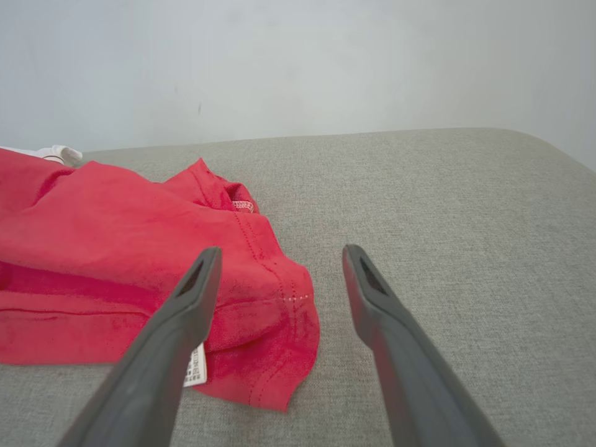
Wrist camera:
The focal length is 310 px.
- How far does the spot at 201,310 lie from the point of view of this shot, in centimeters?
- 8.4 centimeters
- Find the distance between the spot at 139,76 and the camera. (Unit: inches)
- 20.8 inches
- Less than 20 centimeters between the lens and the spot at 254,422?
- yes
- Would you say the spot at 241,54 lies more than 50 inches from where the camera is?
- no
